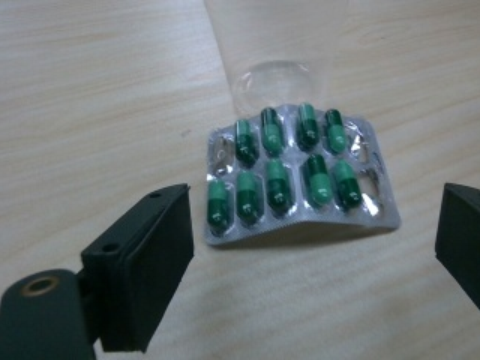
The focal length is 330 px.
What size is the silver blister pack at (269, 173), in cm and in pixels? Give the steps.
Actual span ≈ 7.7 cm
Opposite edges: (207, 178), (385, 164)
Apparent span = √((385 − 207)² + (178 − 164)²) = 179 px
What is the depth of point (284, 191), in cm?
11.6
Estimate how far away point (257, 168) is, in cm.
13.0
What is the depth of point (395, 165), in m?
0.15
